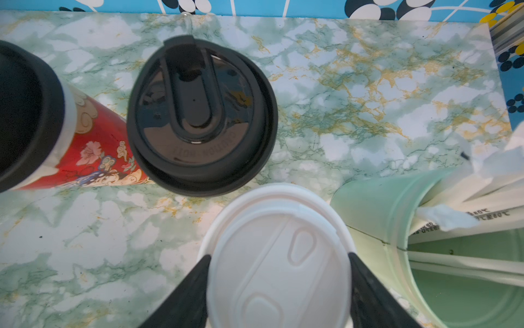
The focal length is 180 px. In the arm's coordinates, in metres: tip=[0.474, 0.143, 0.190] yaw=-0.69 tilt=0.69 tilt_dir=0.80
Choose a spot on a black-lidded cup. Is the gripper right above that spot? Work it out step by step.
Black-lidded cup: pixel (198, 114)
Spot straight below the gripper: (273, 264)
Gap right in the image ≈ -0.041 m
Gap up in the image ≈ 0.072 m
Image right, in the arm's axes = (cos(yaw), sin(yaw)) = (cos(-0.69), sin(-0.69)) = (0.771, -0.637)
Image up, in the arm's axes = (-sin(yaw), cos(yaw)) = (0.637, 0.771)
Move = gap right × image right + gap up × image up = -0.041 × (0.771, -0.637) + 0.072 × (0.637, 0.771) = (0.014, 0.082) m
Goal = tip + move = (0.474, 0.143) + (0.014, 0.082) = (0.488, 0.225) m
Distance to move = √(0.014² + 0.082²) = 0.083 m
Lined up (within 0.02 m)? 0.083 ≥ 0.02, so no
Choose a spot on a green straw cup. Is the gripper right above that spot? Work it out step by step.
Green straw cup: pixel (382, 216)
Spot straight below the gripper: (273, 264)
Gap right in the image ≈ 0.094 m
Gap up in the image ≈ 0.021 m
Image right, in the arm's axes = (cos(yaw), sin(yaw)) = (cos(-0.69), sin(-0.69)) = (0.771, -0.637)
Image up, in the arm's axes = (-sin(yaw), cos(yaw)) = (0.637, 0.771)
Move = gap right × image right + gap up × image up = 0.094 × (0.771, -0.637) + 0.021 × (0.637, 0.771) = (0.086, -0.044) m
Goal = tip + move = (0.474, 0.143) + (0.086, -0.044) = (0.560, 0.099) m
Distance to move = √(0.086² + (-0.044)²) = 0.097 m
Lined up (within 0.02 m)? 0.097 ≥ 0.02, so no
